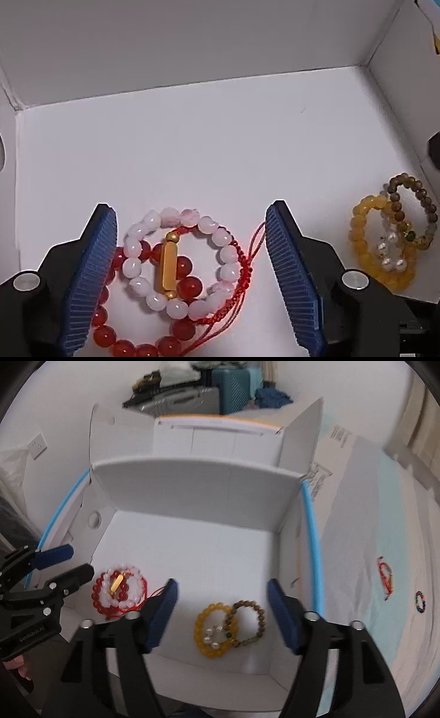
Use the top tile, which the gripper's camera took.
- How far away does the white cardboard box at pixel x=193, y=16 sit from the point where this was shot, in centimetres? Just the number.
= 22.6
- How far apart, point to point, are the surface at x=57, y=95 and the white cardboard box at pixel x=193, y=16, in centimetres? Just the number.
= 12.0
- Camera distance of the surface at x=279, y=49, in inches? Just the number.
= 11.0
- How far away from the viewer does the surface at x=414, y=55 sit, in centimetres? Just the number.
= 26.6
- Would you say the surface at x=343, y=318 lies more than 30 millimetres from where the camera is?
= yes
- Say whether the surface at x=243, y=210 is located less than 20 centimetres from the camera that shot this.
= no
